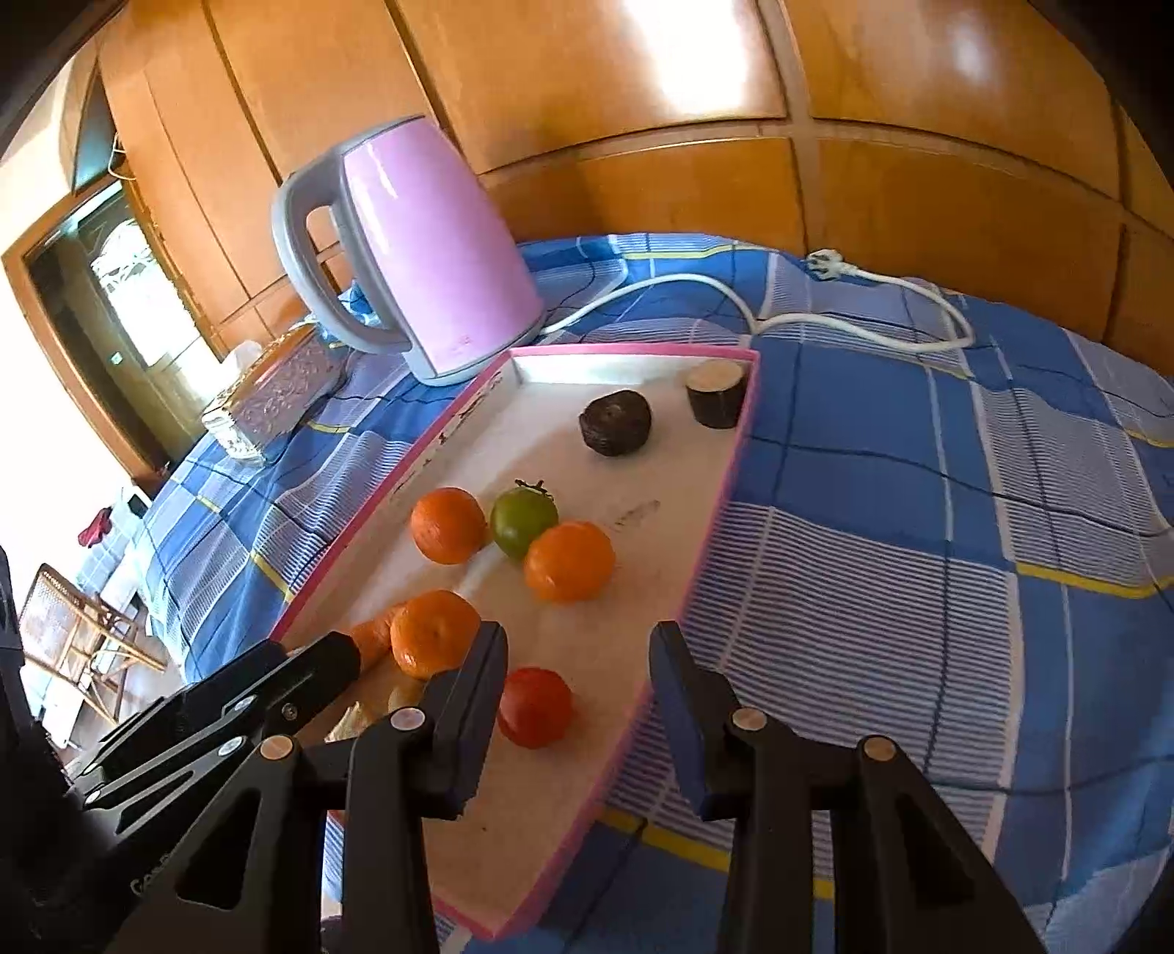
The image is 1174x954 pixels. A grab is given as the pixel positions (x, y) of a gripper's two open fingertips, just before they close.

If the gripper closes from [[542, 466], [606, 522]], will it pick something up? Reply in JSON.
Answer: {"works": false, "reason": "misses"}

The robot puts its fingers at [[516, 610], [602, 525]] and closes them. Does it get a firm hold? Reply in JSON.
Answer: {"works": true}

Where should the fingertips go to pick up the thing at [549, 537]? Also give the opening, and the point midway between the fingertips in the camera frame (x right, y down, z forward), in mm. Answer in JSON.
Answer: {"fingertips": [[507, 559], [651, 604]], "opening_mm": 73, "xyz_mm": [-2, 30, 196]}

